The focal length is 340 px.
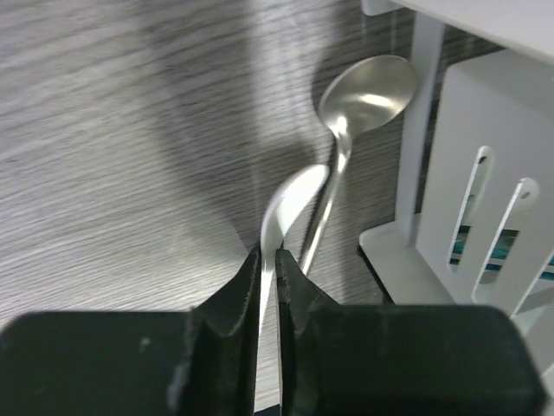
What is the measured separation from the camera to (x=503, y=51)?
8.5 cm

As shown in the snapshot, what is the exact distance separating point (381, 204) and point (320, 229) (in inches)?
1.16

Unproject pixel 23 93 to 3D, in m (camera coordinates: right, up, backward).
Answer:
(-0.066, 0.030, -0.087)

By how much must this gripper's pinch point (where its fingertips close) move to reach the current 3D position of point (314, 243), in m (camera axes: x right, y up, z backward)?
(0.020, 0.003, -0.003)

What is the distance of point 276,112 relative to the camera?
0.11 meters

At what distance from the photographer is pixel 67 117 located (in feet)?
0.31

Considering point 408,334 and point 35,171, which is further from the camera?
point 35,171

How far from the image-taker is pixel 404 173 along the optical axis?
0.14 meters

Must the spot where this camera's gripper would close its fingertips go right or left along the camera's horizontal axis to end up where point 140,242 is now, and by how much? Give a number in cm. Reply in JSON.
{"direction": "left", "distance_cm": 4.9}

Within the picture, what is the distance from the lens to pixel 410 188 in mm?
137

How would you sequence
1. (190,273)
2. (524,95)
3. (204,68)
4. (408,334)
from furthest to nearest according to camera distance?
(190,273), (204,68), (524,95), (408,334)

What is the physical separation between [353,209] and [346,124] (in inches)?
1.79

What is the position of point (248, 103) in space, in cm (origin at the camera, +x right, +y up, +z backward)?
(-0.9, 3.3, -10.5)

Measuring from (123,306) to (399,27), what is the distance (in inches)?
5.97

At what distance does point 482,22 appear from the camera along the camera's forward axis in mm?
60

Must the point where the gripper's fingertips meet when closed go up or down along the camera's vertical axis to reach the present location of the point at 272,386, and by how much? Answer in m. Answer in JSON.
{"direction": "down", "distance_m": 0.111}

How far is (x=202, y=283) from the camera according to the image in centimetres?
15.4

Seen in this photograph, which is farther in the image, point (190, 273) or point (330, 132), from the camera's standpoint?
point (190, 273)

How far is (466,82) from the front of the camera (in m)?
0.08

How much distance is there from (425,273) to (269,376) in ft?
0.48

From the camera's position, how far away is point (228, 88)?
100 millimetres

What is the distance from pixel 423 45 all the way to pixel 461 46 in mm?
17

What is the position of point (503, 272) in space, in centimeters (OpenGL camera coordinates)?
(5.8, -1.6, -8.6)

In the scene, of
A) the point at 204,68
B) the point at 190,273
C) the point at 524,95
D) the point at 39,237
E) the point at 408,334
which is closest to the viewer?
the point at 408,334

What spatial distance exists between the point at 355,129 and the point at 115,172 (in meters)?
0.08

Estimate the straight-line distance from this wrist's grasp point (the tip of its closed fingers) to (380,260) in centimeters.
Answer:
5.0

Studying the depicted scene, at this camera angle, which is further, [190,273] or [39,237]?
[190,273]
